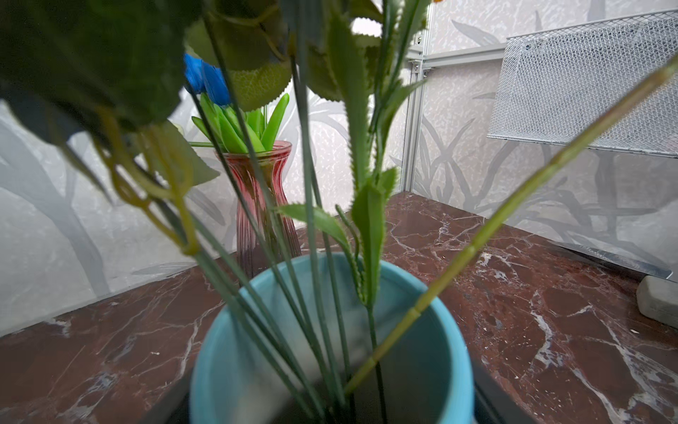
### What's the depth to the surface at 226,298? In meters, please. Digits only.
0.069

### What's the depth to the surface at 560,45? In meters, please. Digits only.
0.458

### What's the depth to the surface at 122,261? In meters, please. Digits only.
0.413

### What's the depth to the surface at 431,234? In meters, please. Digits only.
0.549

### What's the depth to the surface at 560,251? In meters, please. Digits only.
0.490

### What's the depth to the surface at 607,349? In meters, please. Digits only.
0.299

